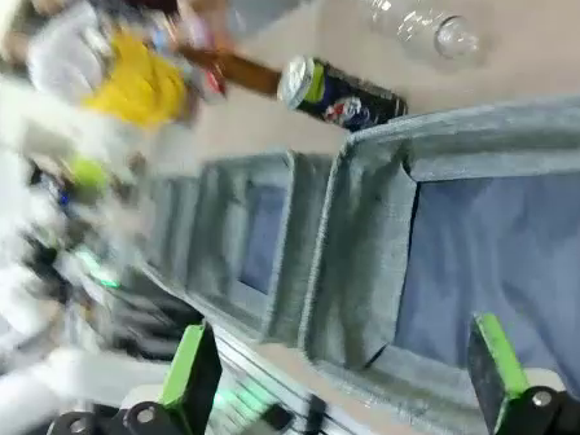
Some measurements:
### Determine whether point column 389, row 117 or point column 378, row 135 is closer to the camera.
Point column 378, row 135, it seems.

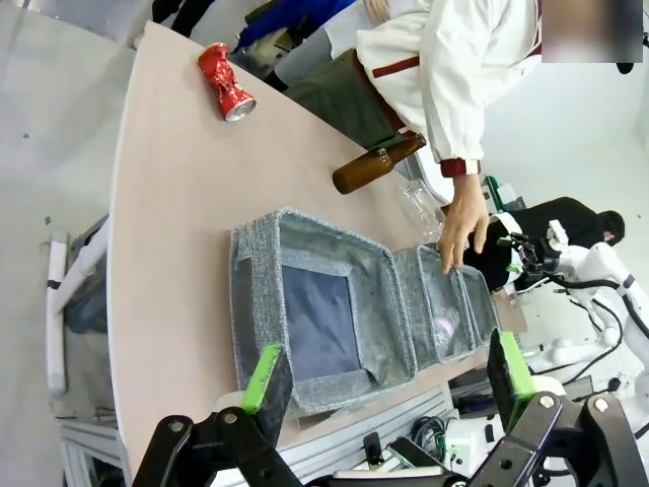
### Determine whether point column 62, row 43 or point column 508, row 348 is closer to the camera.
Point column 508, row 348, it seems.

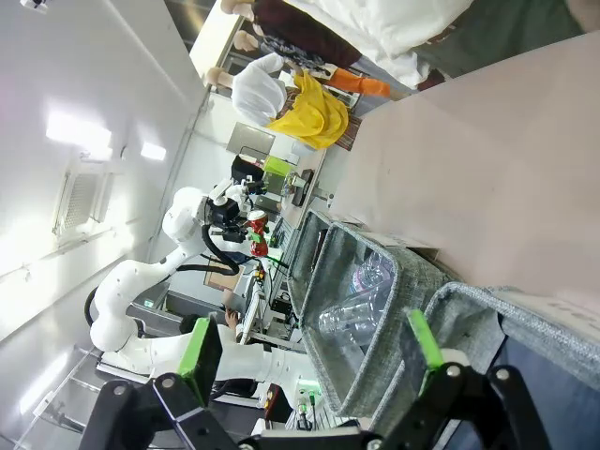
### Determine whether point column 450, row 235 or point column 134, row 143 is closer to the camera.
Point column 450, row 235, it seems.

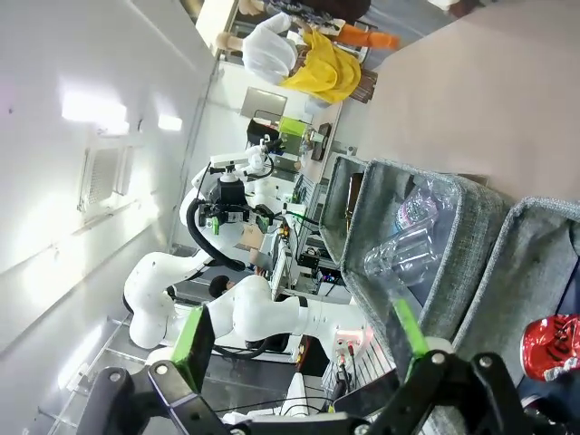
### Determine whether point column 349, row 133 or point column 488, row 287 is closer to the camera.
Point column 488, row 287, it seems.

